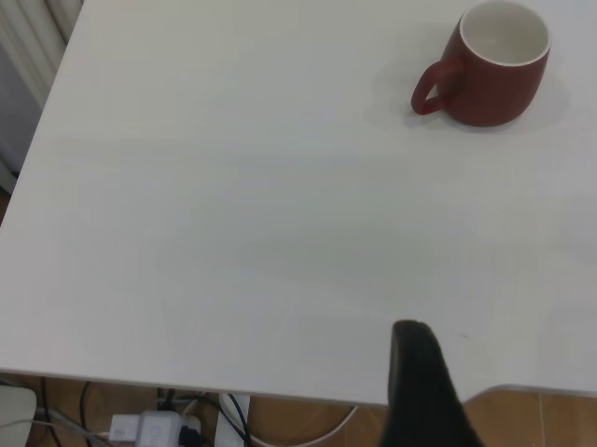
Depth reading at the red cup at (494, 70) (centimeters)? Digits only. 49.2
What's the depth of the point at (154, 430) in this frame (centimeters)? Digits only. 125.4
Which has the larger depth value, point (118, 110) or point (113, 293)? point (118, 110)
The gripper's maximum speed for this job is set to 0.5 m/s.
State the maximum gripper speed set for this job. The maximum gripper speed is 0.5 m/s.
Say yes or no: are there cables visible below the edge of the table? Yes, there are cables visible below the table's edge.
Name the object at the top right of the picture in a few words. A dark red mug
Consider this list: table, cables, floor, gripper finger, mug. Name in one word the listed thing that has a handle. Mug
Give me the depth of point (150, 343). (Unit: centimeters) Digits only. 47.1
